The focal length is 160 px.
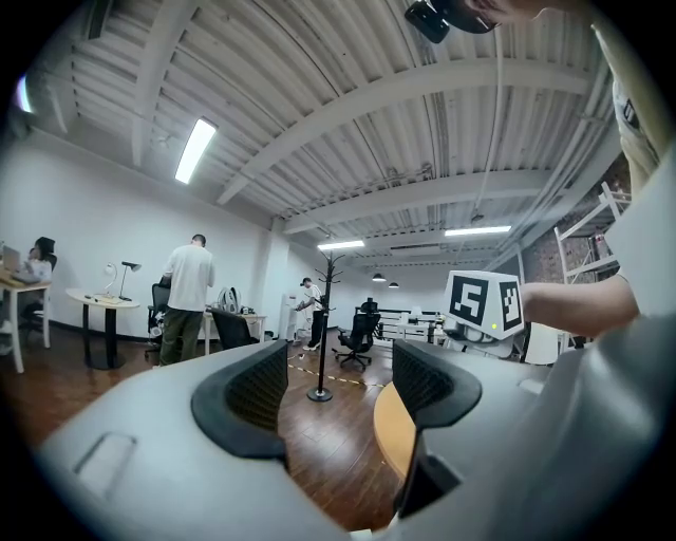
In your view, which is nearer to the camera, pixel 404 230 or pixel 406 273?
pixel 404 230

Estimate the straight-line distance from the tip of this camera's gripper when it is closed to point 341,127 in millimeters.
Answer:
2012

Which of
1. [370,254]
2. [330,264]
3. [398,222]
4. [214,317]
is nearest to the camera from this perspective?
[214,317]

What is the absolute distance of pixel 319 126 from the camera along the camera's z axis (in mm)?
1181

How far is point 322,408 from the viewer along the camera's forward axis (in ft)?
4.107

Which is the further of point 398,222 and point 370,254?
point 370,254

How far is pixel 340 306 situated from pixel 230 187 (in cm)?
448.2

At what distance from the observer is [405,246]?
13.522 feet

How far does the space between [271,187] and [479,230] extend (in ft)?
11.419

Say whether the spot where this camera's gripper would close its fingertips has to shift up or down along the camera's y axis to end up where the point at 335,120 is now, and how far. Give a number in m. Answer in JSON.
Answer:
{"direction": "up", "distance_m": 1.332}

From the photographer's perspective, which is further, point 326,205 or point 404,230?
point 404,230

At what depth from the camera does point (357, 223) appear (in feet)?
11.792

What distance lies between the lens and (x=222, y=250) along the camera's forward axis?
2.521 metres

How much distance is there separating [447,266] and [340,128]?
14.965 ft

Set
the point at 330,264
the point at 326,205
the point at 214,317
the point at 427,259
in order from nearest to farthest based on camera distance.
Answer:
the point at 214,317
the point at 330,264
the point at 326,205
the point at 427,259

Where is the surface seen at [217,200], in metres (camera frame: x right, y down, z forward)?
(-2.184, -1.214, 2.338)

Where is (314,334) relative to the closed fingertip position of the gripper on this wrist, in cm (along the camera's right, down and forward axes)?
(-49.7, 129.4, 293.7)

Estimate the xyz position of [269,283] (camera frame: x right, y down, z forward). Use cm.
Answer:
(-142.0, 33.5, 313.8)

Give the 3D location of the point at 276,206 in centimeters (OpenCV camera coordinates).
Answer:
(-128.3, -125.9, 304.6)

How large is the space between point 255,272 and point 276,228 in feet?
3.442

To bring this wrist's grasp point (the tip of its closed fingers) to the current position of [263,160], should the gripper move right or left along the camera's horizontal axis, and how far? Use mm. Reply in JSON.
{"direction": "left", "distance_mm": 932}

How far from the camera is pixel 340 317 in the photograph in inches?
205.88

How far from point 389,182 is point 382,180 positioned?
0.111 meters

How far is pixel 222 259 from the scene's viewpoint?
252.2 centimetres

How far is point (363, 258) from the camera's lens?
16.821ft

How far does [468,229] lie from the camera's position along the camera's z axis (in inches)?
82.78

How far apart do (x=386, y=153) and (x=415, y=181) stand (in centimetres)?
68.3
